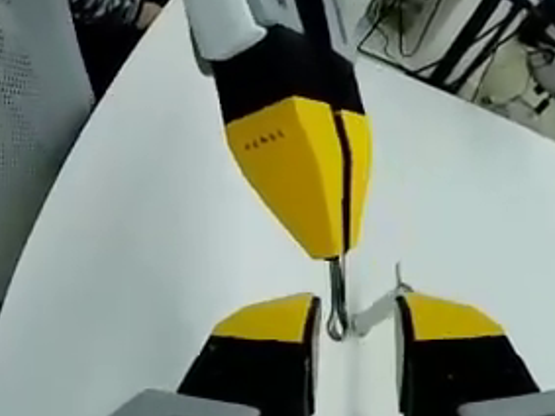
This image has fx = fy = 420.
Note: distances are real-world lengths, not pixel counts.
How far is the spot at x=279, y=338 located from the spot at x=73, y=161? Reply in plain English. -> As the crow flies, the spot at x=279, y=338 to the spot at x=73, y=161 is 24.9 cm.
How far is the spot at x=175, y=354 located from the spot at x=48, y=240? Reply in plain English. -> As the crow flies, the spot at x=175, y=354 to the spot at x=48, y=240 is 10.7 cm.
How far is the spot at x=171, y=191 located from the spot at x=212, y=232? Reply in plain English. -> As the crow flies, the spot at x=171, y=191 to the spot at x=212, y=232 is 4.4 cm.
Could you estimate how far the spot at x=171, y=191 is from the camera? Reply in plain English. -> The z-distance from the camera to the spot at x=171, y=191 is 30.3 cm.
